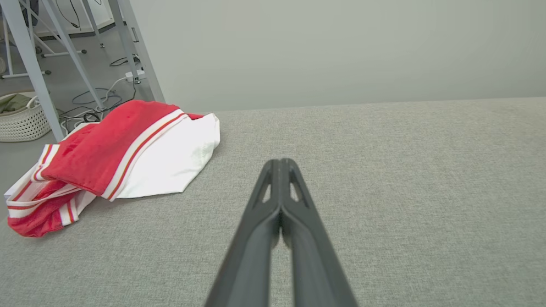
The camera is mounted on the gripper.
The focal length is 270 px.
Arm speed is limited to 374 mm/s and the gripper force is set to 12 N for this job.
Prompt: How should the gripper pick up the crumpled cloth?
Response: Pinch a raised fold of the fabric and lift it slowly.

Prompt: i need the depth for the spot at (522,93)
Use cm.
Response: 62.5 centimeters

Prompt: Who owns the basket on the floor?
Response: The photo can't tell.

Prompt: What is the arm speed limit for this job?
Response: 374 mm/s

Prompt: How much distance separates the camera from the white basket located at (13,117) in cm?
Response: 106.1 centimeters

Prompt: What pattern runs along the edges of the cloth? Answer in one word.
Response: Stripes

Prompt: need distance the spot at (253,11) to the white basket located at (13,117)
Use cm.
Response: 115.6 centimeters

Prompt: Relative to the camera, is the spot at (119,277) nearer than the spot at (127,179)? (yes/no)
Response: Yes

